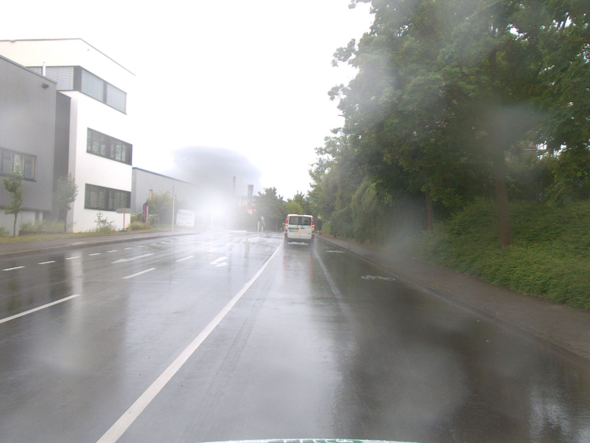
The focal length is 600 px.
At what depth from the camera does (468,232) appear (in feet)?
74.4

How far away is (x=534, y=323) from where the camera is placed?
366 inches

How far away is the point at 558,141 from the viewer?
1050cm

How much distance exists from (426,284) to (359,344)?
8071mm

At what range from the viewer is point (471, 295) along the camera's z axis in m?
12.9

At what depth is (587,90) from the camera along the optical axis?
971 centimetres

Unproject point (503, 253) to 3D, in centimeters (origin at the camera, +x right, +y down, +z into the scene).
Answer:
(558, 81, 1607)

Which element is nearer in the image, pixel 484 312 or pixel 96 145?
pixel 484 312

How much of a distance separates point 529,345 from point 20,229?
26792mm

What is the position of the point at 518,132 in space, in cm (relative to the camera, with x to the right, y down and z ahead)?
(598, -228, 1610)

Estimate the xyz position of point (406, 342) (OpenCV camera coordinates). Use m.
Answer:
(1.48, 1.53, 7.95)

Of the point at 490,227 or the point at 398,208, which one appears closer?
the point at 490,227

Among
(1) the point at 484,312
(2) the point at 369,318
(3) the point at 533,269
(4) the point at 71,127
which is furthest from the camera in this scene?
(4) the point at 71,127

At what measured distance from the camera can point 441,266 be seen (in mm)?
20639

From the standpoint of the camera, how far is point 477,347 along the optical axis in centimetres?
787

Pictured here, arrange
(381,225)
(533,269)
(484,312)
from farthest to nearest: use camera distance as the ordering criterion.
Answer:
(381,225)
(533,269)
(484,312)

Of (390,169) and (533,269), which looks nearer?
(533,269)

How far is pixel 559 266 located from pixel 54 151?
30.6 metres

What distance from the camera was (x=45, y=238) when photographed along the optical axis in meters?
27.0

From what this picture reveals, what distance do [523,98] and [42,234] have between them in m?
23.7

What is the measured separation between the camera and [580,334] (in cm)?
829

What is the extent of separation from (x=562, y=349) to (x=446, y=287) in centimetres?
680

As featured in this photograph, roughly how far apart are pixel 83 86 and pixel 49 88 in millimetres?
6067
